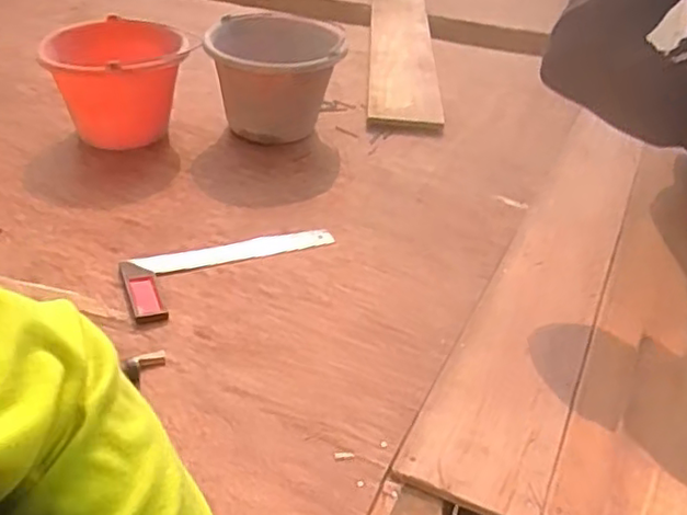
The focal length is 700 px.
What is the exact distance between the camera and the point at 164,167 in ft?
3.831

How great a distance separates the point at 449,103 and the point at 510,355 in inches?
30.76

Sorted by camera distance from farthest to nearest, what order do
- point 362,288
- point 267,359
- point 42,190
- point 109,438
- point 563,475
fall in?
point 42,190 > point 362,288 > point 267,359 > point 563,475 > point 109,438

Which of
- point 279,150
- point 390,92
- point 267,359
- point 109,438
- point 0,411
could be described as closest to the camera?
point 0,411

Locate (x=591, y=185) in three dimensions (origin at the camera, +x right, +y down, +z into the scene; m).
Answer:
(0.417, -0.121, 1.230)

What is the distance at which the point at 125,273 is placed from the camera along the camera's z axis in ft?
2.997

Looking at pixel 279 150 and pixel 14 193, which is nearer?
pixel 14 193

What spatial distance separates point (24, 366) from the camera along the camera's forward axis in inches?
8.73

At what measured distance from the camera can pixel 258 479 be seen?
0.683m

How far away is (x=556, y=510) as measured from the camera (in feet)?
2.203

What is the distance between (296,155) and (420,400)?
60.6 cm

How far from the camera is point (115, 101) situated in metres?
1.154

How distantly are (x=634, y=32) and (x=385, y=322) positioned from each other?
44.0 cm

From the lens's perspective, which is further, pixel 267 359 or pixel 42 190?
pixel 42 190

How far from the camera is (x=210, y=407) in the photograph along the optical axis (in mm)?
745

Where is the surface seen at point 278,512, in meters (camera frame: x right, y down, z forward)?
(-0.062, 0.245, 0.657)

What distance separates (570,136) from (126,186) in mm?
838

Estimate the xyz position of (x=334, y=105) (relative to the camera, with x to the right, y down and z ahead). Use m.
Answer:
(-0.020, -0.309, 1.437)

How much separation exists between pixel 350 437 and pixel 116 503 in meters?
0.510

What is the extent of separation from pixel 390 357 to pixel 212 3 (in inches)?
62.04

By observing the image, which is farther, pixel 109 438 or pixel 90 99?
pixel 90 99

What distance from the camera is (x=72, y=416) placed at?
0.236 meters

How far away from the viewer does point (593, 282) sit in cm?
98.1
